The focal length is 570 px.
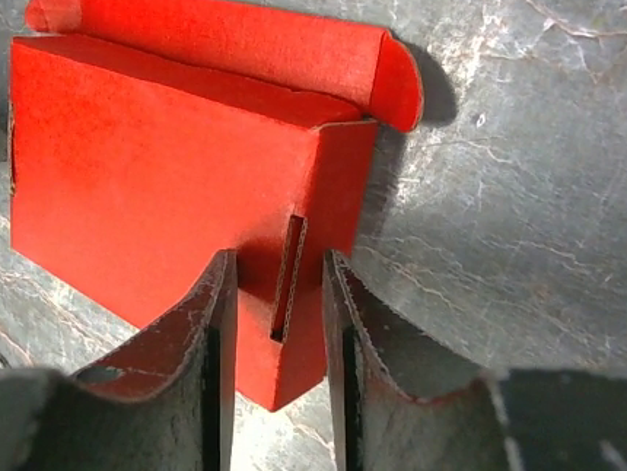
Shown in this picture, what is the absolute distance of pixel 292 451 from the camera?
19.0cm

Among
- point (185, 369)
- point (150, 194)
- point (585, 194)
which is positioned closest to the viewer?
point (185, 369)

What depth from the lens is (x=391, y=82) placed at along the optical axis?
13.8 centimetres

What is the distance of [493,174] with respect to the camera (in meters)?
0.14

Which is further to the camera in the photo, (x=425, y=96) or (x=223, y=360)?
(x=425, y=96)

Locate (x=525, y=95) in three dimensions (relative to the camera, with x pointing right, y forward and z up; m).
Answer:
(0.048, 0.128, 0.032)

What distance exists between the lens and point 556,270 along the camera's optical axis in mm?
133

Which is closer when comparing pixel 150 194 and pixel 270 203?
pixel 270 203

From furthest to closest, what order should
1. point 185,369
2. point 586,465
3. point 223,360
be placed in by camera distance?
point 223,360 → point 185,369 → point 586,465

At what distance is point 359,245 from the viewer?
0.16 m

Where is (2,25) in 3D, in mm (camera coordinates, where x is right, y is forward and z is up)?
(-134, 233, 90)

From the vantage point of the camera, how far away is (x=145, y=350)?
3.36 inches

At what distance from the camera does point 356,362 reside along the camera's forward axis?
0.09 metres

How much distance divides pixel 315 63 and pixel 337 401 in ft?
0.28

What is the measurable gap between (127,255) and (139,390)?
114 mm

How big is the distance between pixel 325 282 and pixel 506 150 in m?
0.05

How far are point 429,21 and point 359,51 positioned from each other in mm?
19

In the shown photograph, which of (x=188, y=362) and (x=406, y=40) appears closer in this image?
(x=188, y=362)

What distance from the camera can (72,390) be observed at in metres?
0.04

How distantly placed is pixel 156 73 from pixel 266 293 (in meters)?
0.07

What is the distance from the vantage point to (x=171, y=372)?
77 mm

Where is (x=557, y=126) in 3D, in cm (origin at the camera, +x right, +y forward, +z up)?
(5.4, 12.6, 2.4)

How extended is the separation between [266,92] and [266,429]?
0.11 meters
